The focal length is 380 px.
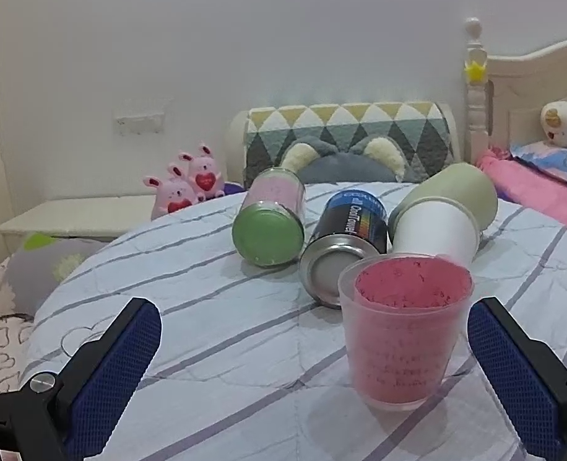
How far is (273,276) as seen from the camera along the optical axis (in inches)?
13.27

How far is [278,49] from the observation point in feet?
4.058

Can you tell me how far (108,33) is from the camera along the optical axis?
1293 mm

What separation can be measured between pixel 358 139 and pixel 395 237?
90.6cm

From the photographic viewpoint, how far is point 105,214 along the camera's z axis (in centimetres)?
135.7

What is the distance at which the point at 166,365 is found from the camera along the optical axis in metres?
0.228

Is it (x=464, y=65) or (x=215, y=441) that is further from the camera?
(x=464, y=65)

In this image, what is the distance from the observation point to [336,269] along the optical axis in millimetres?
270

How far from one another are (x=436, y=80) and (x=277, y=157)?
2.063 feet

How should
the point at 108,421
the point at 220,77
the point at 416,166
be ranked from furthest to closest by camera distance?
the point at 220,77 > the point at 416,166 > the point at 108,421

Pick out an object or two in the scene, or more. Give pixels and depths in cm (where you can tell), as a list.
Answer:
- pink-and-green jar (271, 225): 34.0 cm
- white paper cup (435, 228): 25.5 cm
- clear plastic cup (404, 333)
- dark can (345, 243): 26.4 cm
- green cup (469, 191): 32.3 cm

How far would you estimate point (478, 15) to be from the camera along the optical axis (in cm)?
106.5

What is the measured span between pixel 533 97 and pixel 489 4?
382 mm

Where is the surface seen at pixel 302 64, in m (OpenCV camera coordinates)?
(0.063, -0.577, 1.246)

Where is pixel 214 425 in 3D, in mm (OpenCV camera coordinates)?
(-38, 104, 182)

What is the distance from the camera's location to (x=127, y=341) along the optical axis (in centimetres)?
9.4

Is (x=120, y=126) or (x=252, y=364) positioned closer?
(x=252, y=364)

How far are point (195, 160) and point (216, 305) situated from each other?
0.794 metres
